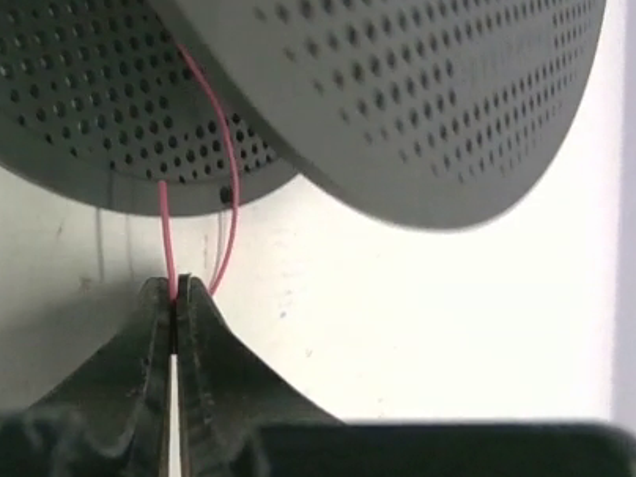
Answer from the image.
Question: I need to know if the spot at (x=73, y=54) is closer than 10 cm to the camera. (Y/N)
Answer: N

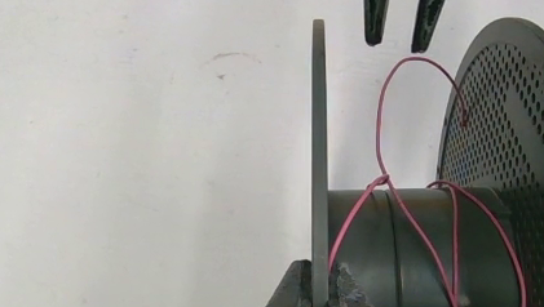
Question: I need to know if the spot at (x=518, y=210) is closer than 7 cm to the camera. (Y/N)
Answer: N

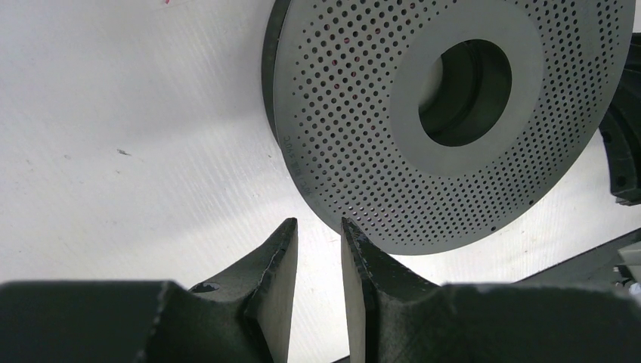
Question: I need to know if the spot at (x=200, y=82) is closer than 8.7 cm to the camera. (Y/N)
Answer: N

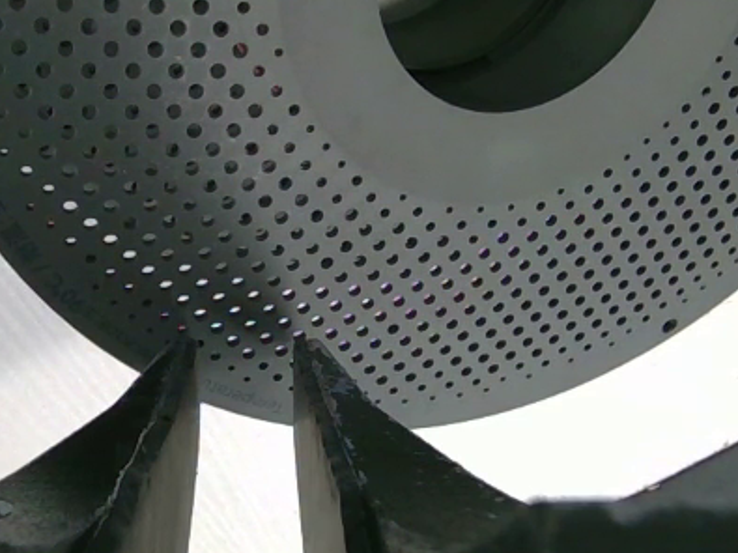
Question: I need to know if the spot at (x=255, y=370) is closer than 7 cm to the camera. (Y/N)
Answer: N

